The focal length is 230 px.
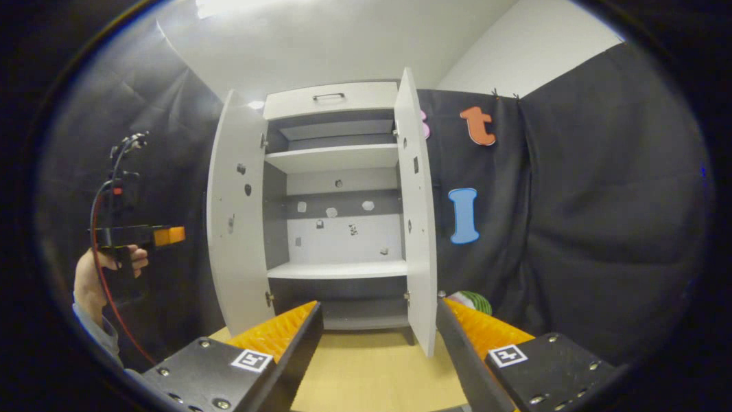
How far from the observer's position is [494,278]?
1.039 metres

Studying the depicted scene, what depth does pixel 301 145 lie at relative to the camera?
982 millimetres

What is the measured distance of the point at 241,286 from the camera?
0.487 metres

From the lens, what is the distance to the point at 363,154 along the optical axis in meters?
0.781

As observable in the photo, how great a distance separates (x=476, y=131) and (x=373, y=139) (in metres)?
0.620

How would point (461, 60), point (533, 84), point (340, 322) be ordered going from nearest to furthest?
point (340, 322)
point (533, 84)
point (461, 60)

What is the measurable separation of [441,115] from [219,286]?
134.8 centimetres

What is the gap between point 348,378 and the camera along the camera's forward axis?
1.530 ft

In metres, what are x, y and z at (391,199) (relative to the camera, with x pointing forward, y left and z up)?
(1.008, -0.117, 0.034)

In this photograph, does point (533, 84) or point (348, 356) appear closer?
point (348, 356)

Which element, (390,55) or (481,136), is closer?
(481,136)

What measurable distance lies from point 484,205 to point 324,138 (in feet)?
2.972

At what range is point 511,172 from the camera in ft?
3.355

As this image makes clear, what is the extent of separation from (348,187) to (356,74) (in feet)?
7.779

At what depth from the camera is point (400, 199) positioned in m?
1.005

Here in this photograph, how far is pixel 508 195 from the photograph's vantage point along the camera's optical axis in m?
1.017

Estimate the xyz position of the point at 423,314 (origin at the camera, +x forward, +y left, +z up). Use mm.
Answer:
(465, -138, -299)

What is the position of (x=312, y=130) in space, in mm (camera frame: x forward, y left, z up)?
(898, 237, 374)

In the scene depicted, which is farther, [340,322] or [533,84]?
[533,84]

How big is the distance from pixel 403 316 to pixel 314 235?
0.562 meters

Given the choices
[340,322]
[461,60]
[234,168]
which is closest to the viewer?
[234,168]

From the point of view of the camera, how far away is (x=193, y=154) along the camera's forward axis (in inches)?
31.54

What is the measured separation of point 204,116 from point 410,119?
3.326ft
